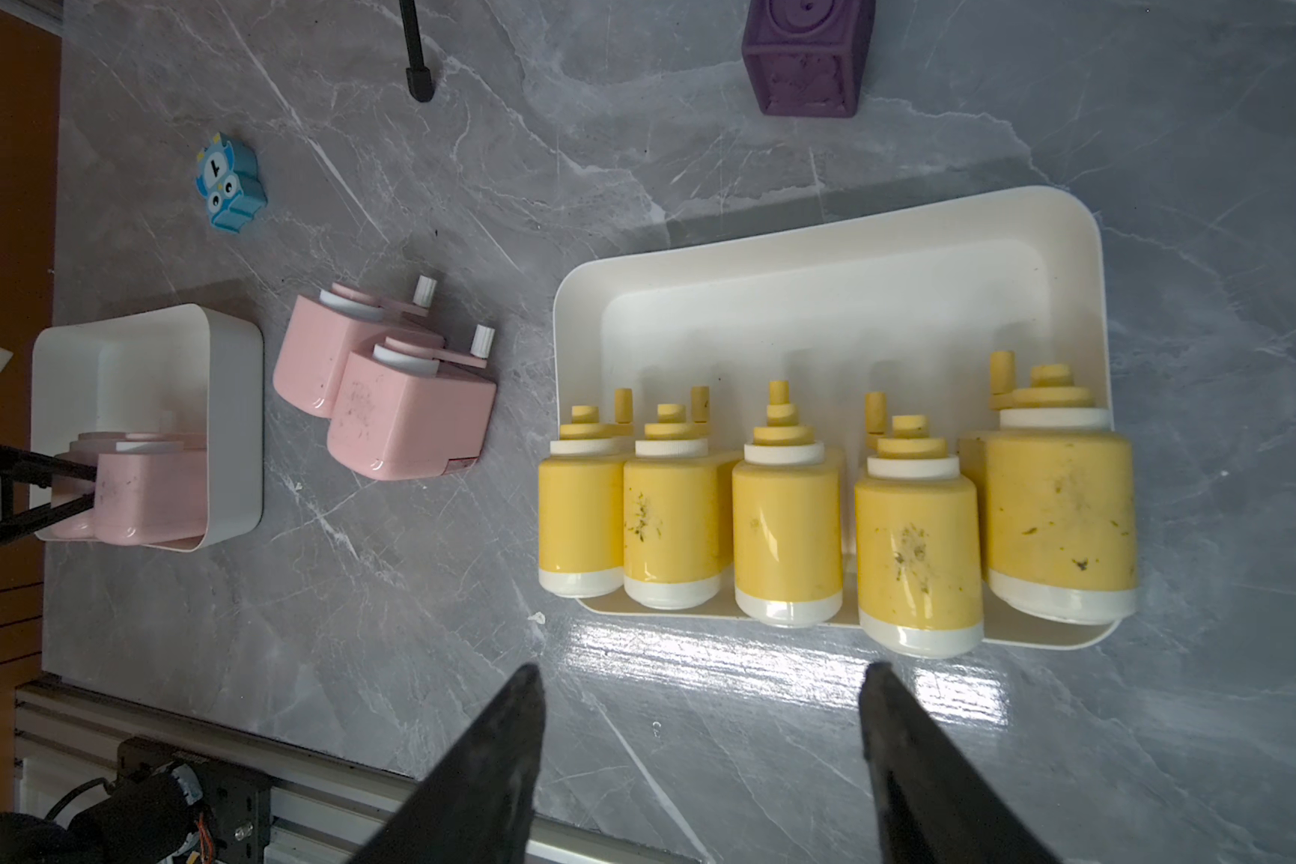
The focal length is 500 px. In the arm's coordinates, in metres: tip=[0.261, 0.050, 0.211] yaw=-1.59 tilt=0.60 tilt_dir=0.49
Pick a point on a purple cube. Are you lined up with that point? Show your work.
Purple cube: pixel (811, 7)
Going straight down, the gripper lands at: (796, 554)
Error right in the image ≈ 0.003 m
Error up in the image ≈ 0.235 m
Image right, in the arm's axes = (cos(yaw), sin(yaw)) = (cos(-1.59), sin(-1.59)) = (-0.019, -1.000)
Image up, in the arm's axes = (-sin(yaw), cos(yaw)) = (1.000, -0.019)
Move = error right × image right + error up × image up = 0.003 × (-0.019, -1.000) + 0.235 × (1.000, -0.019) = (0.235, -0.007) m
Goal = tip + move = (0.261, 0.050) + (0.235, -0.007) = (0.496, 0.043) m
Distance to move = √(0.235² + (-0.007)²) = 0.235 m
Lined up (within 0.02 m)? 0.235 ≥ 0.02, so no
